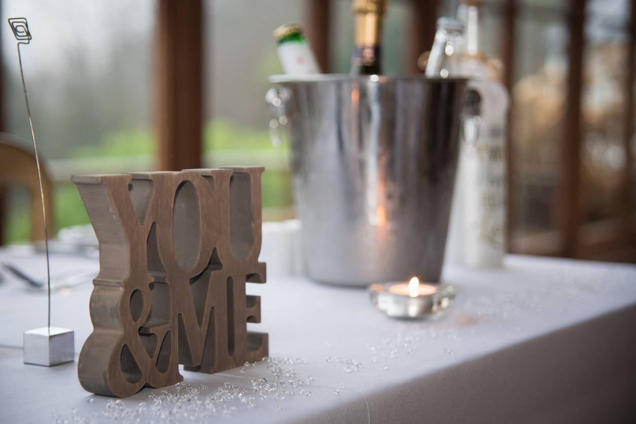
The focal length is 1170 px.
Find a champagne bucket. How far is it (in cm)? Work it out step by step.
Pixel: (371, 172)
Edge pixels: (358, 76), (387, 280)
Size in the image = √((387 − 358)² + (280 − 76)²) = 206 px
Actual size ≈ 19.8 cm
Depth = focal length × actual size ÷ size in the image = 1170 × 19.8 ÷ 206 = 112.5 cm
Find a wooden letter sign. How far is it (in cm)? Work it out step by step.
Pixel: (172, 276)
Edge pixels: (135, 392), (200, 169)
Size in the image = √((200 − 135)² + (392 − 169)²) = 232 px
Actual size ≈ 16.5 cm
Depth = focal length × actual size ÷ size in the image = 1170 × 16.5 ÷ 232 = 83.2 cm
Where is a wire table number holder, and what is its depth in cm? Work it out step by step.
Pixel: (49, 336)
Edge pixels: (21, 18), (51, 363)
Size in the image = √((51 − 21)² + (363 − 18)²) = 346 px
Actual size ≈ 25.5 cm
Depth = focal length × actual size ÷ size in the image = 1170 × 25.5 ÷ 346 = 86.2 cm
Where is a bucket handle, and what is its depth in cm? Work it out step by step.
Pixel: (277, 112)
Edge pixels: (277, 146), (278, 85)
Size in the image = √((278 − 277)² + (146 − 85)²) = 61 px
Actual size ≈ 6.1 cm
Depth = focal length × actual size ÷ size in the image = 1170 × 6.1 ÷ 61 = 117.0 cm
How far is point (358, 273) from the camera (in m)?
1.136
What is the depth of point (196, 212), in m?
0.853
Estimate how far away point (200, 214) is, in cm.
84.4
